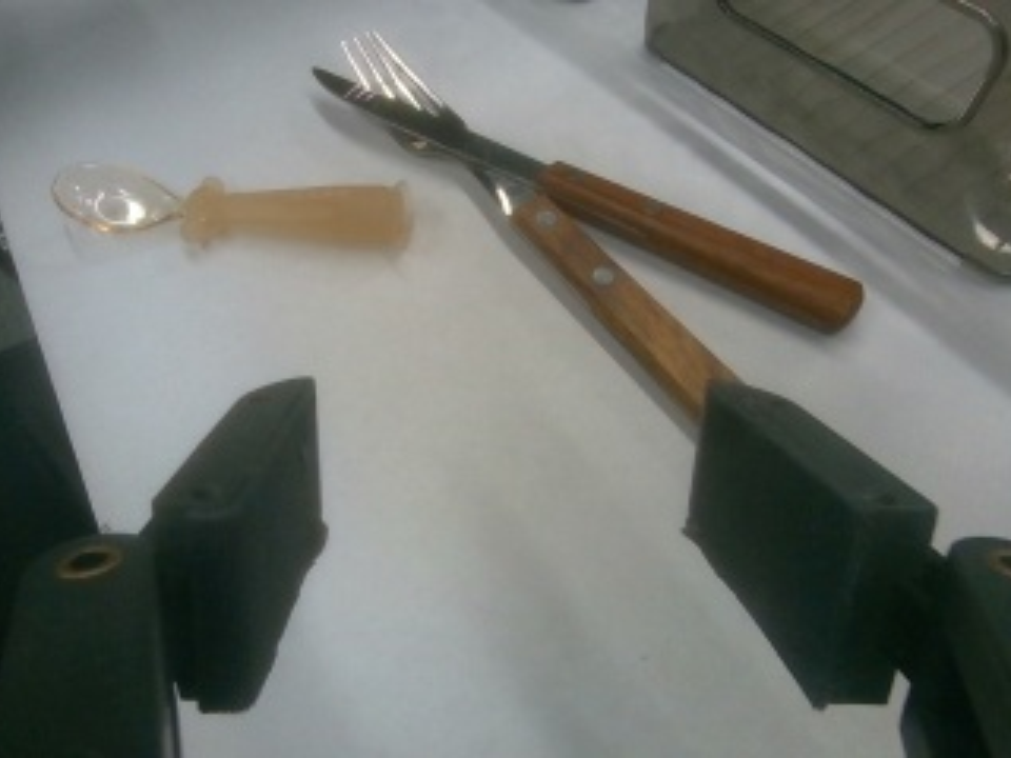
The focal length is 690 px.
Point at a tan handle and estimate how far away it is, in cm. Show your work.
Location: (772, 276)
Edges: (538, 182), (853, 312)
Apparent span = √((853 - 538)² + (312 - 182)²) = 341 px
True span ≈ 9.6 cm
Distance = focal length × true span / apparent span = 690 × 9.6 / 341 = 19.4 cm
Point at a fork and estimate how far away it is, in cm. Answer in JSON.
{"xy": [665, 348], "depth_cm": 18.1}
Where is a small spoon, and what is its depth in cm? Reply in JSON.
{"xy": [355, 213], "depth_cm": 21.8}
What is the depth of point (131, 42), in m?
0.31
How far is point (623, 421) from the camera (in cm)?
18.4
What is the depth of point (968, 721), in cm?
5.6
